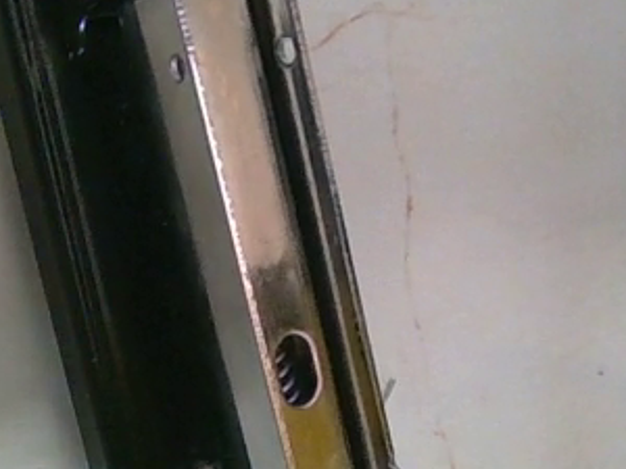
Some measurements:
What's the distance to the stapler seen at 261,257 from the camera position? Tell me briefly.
9.3 cm, roughly.
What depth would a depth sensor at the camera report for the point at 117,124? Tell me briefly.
Close to 11.0 cm.
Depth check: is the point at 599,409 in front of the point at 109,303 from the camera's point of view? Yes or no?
No.
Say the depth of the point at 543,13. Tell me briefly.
That's 16.7 cm.
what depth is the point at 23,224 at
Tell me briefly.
I'd estimate 11.2 cm.
